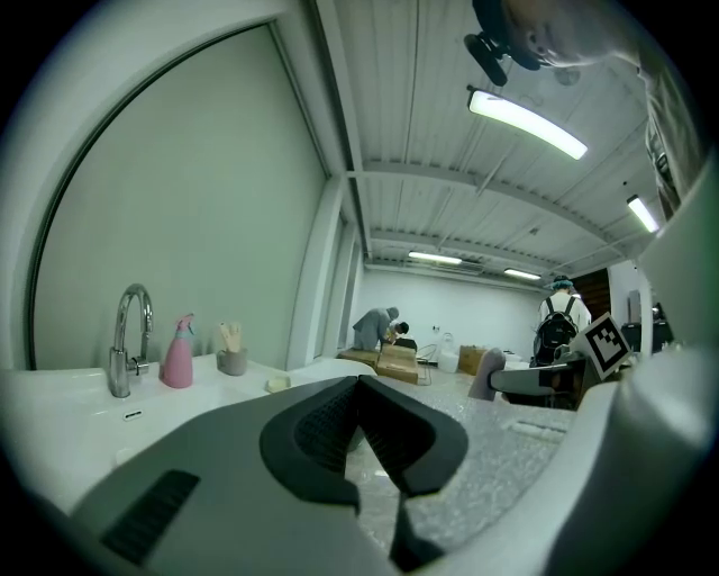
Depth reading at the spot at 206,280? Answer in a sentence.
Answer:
From where the picture was taken, the spot at 206,280 is about 2 feet away.
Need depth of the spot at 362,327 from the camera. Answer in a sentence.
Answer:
From where the picture was taken, the spot at 362,327 is about 9 feet away.
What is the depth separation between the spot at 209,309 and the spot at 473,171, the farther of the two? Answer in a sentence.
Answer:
From the camera, the spot at 473,171 is more distant than the spot at 209,309 by 4 feet.
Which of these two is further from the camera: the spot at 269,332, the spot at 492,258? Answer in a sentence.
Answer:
Between the spot at 269,332 and the spot at 492,258, the greater distance from the camera belongs to the spot at 492,258.
